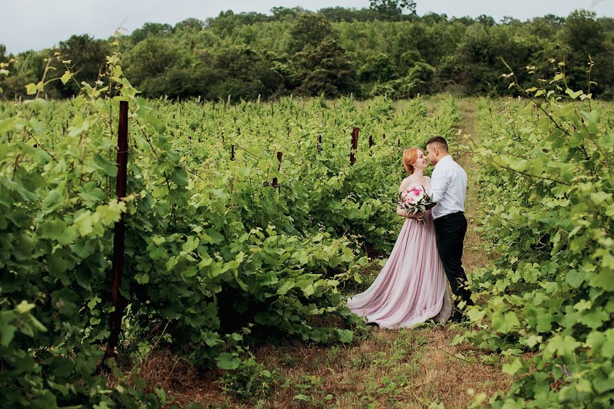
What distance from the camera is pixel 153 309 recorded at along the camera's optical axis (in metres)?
4.35

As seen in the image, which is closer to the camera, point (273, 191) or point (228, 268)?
point (228, 268)

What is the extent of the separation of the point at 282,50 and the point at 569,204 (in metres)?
59.2

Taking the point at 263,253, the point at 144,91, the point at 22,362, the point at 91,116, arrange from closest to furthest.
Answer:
the point at 22,362 < the point at 91,116 < the point at 263,253 < the point at 144,91

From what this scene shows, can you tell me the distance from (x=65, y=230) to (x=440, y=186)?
12.8 ft

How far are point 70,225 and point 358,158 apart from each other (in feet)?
20.1

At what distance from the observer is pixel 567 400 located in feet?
9.12

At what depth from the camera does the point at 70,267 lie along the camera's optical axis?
299 centimetres

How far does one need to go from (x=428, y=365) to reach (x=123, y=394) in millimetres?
2422

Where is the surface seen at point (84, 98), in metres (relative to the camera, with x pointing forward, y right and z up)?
(3.77, -1.36, 0.65)

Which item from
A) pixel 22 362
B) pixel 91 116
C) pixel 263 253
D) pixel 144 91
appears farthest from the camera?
pixel 144 91

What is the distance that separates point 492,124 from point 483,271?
14.0 meters

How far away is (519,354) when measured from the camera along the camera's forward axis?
4.59m

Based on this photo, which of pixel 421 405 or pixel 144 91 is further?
pixel 144 91

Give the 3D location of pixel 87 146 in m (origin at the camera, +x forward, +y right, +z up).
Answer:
(3.52, -1.26, 0.33)

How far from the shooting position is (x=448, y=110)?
28078 mm

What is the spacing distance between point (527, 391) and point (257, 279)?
2071mm

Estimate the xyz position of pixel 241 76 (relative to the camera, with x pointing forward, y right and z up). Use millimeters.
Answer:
(48812, -5174, 10212)

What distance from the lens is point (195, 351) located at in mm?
4199

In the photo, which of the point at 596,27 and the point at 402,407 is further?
the point at 596,27

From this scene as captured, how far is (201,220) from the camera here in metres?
4.33

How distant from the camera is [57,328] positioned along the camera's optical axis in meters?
3.02

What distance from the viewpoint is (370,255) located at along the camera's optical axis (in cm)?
861
